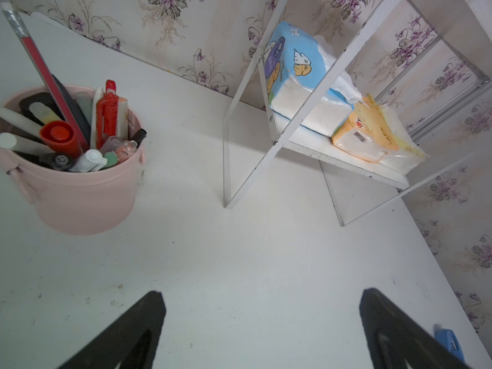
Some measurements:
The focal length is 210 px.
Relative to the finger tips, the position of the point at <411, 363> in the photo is lower.
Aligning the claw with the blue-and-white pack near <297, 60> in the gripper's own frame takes 3.8 cm to the right and 9.7 cm up.
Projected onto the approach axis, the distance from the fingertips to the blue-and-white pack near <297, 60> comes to 20.7 cm.
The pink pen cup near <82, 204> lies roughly 18.9 cm from the fingertips.
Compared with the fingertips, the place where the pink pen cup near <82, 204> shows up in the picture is higher.
